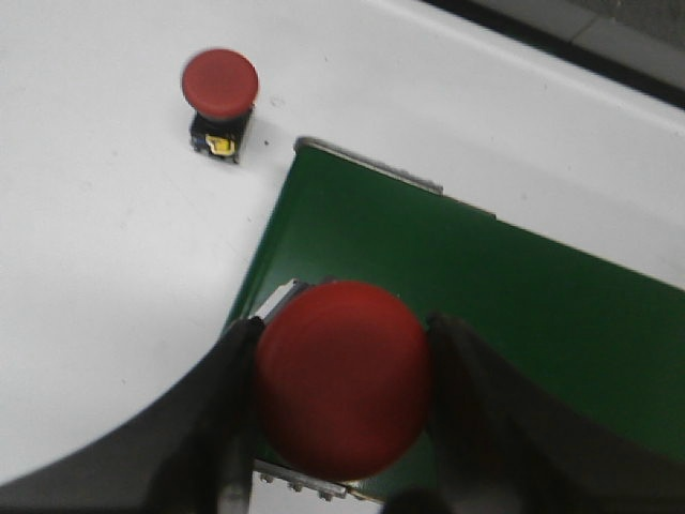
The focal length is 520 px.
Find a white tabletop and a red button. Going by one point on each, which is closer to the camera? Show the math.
White tabletop: at (95, 278), depth: about 30.3 cm
Red button: at (343, 390), depth: about 10.2 cm
Depths: 10.2 < 30.3
Answer: red button
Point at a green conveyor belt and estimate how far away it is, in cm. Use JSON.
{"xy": [514, 312], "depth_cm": 27.3}
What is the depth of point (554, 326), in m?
0.275
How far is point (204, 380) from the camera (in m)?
0.091
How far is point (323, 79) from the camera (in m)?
0.357
